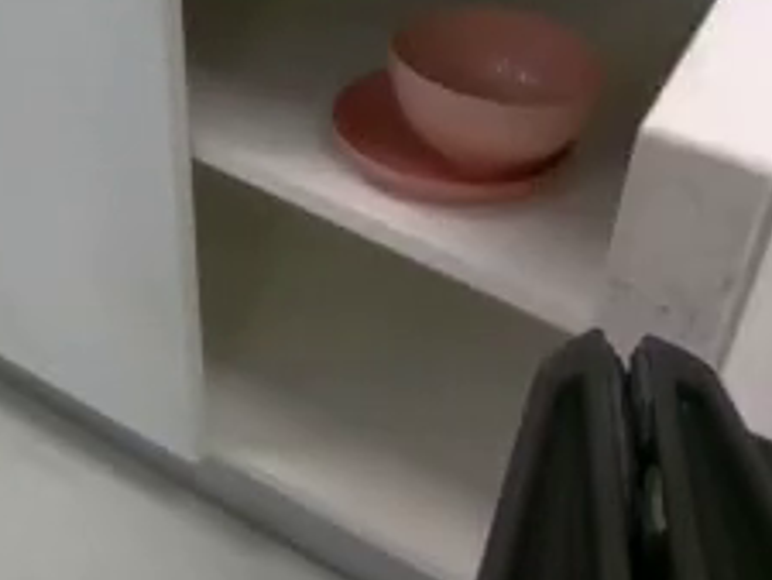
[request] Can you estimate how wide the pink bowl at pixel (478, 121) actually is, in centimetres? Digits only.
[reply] 13.1
